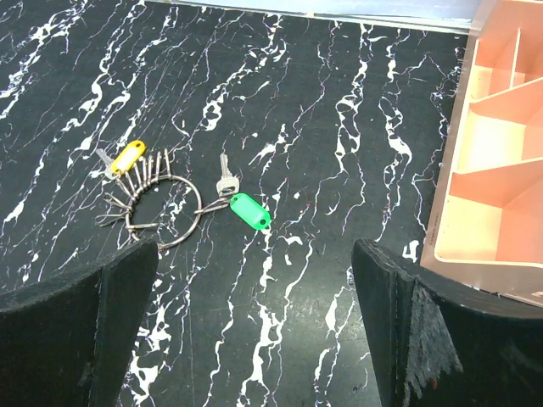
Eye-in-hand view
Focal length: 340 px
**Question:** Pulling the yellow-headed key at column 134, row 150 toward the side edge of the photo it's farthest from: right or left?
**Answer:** right

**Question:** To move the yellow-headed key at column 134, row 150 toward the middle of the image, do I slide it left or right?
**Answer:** right

